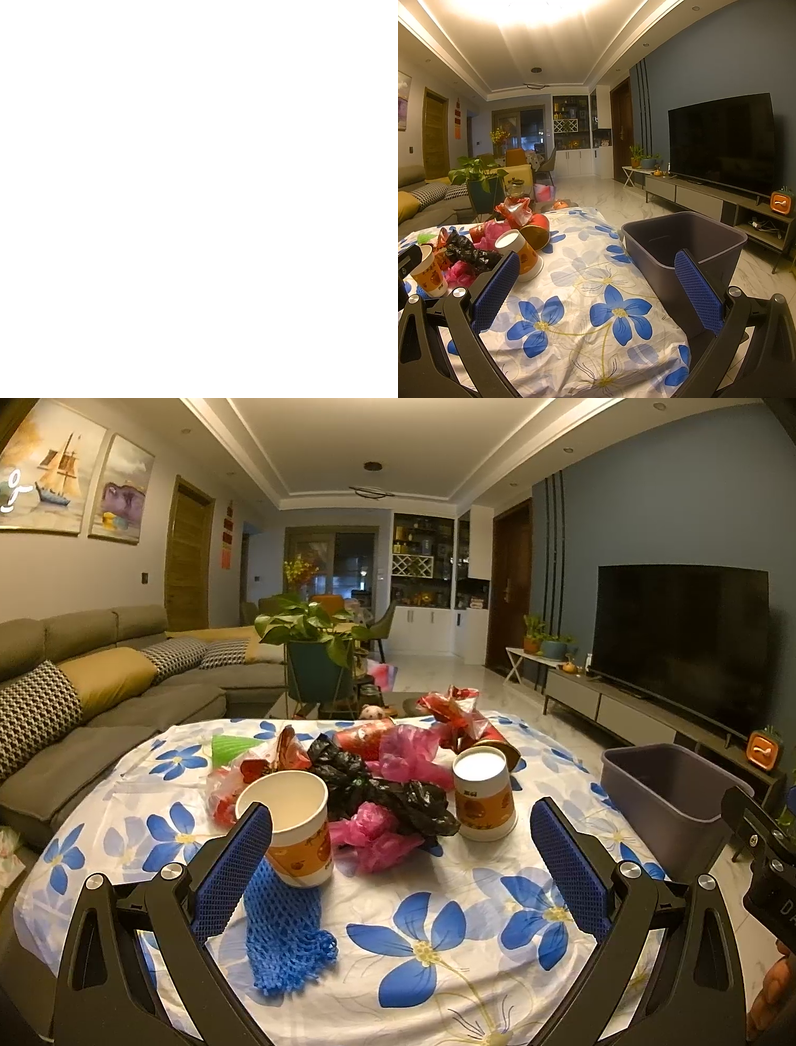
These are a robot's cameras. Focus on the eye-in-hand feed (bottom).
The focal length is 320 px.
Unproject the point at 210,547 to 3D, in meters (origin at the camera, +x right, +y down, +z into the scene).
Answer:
(-2.169, -1.992, 2.816)

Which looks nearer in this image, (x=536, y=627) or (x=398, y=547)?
(x=536, y=627)

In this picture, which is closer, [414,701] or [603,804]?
[603,804]

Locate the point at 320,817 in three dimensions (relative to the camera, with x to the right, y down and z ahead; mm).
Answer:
(-55, 68, 217)

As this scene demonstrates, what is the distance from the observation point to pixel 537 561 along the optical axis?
3.020 metres

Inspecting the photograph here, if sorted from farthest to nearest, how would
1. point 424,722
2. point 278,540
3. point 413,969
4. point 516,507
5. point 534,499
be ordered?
point 278,540 → point 516,507 → point 534,499 → point 424,722 → point 413,969

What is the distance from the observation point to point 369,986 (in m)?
0.168

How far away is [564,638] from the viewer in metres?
2.679

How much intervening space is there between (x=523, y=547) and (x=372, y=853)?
4.163 metres

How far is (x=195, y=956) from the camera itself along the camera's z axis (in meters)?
0.041

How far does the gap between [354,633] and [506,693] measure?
2685 millimetres

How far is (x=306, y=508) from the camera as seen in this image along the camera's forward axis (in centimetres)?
410.7

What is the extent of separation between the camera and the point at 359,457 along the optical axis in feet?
9.321

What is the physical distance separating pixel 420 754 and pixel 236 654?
2041mm

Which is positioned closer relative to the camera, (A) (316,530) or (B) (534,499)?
(B) (534,499)

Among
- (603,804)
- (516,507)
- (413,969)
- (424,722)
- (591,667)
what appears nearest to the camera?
(413,969)

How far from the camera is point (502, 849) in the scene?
11.64 inches

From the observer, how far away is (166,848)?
242 millimetres

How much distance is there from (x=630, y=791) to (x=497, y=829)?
223mm

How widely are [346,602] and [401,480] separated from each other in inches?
81.46

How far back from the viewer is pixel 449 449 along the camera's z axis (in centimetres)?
252.6

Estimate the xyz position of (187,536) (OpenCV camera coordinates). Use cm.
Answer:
(-215.8, -187.3, 231.1)

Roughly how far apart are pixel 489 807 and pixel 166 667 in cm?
203.8
